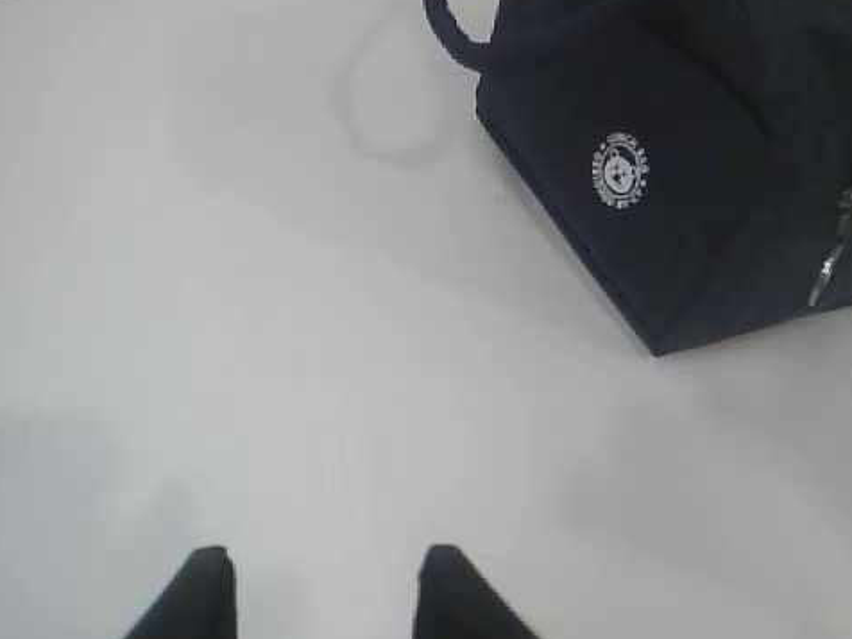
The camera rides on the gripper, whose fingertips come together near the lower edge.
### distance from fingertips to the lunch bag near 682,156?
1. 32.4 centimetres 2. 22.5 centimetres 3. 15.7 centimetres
1

